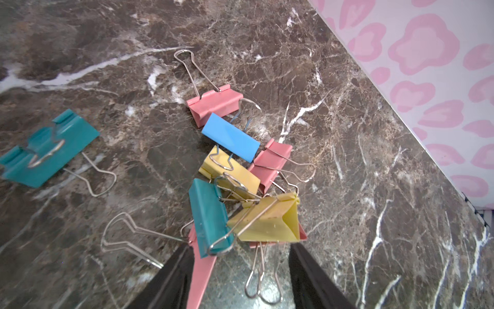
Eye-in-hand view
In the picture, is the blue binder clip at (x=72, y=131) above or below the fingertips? above
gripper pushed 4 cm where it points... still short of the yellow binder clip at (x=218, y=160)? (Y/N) Y
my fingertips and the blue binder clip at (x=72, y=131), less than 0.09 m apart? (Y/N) N
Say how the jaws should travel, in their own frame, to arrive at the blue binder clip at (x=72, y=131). left 11.8 cm, up 4.7 cm, forward 5.2 cm
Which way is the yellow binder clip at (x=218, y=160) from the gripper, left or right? left
